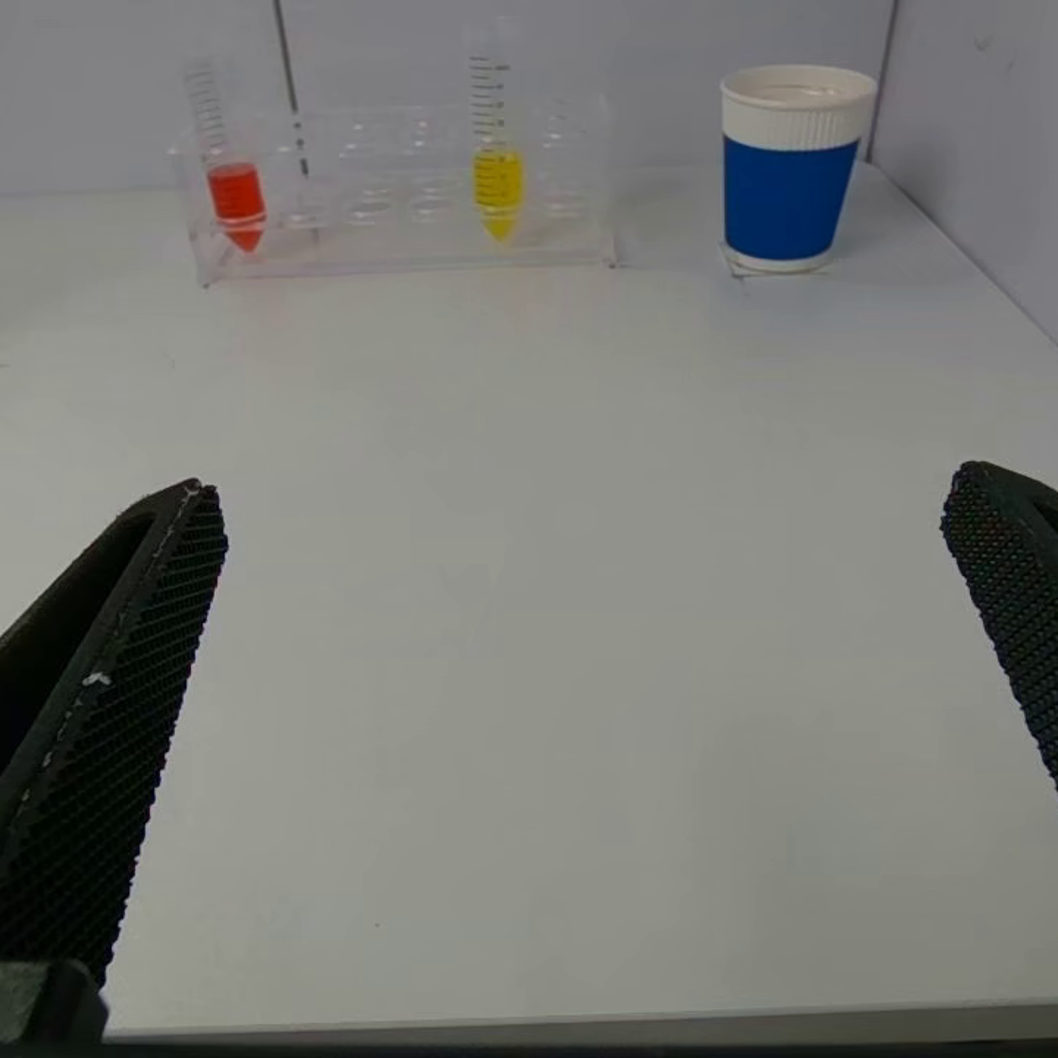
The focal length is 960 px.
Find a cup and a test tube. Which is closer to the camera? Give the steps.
Cup: at (794, 108), depth ≈ 45.8 cm
Test tube: at (232, 174), depth ≈ 52.1 cm
Comparison: 45.8 < 52.1
Closer: cup
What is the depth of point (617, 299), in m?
0.504
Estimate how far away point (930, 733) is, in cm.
26.9
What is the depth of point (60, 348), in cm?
48.3
